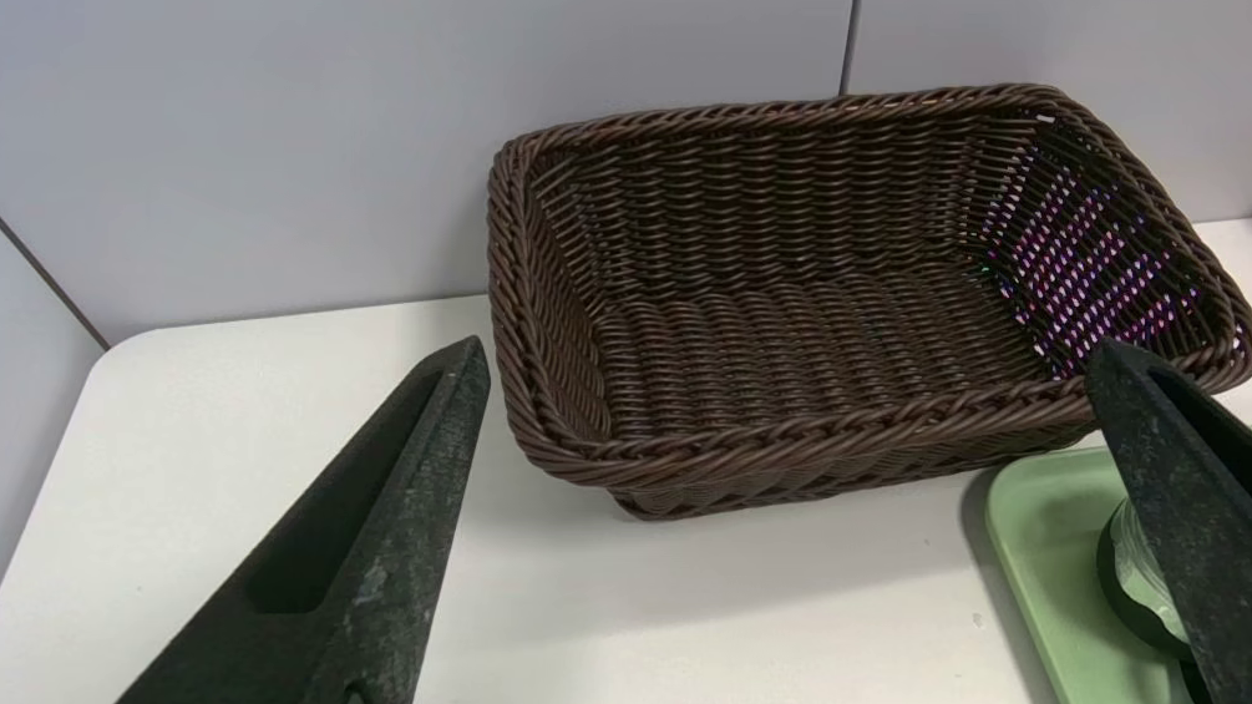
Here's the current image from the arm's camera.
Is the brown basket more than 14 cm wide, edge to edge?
Yes
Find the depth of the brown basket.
28.0 cm
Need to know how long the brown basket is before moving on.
29.9 cm
